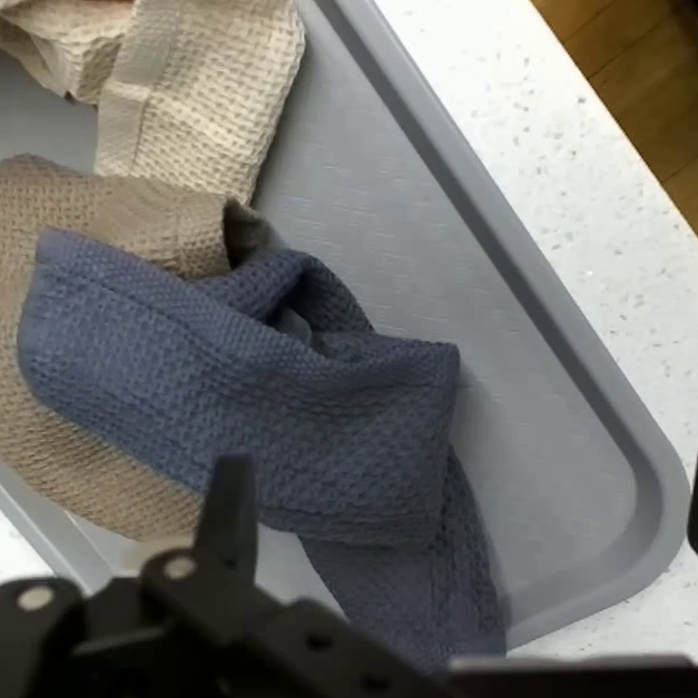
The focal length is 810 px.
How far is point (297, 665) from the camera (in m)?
0.086
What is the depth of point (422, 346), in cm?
31.9
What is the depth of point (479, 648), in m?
0.393
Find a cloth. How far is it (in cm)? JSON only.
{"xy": [167, 360], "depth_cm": 30.1}
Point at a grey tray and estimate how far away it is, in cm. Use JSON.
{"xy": [381, 198], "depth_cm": 35.1}
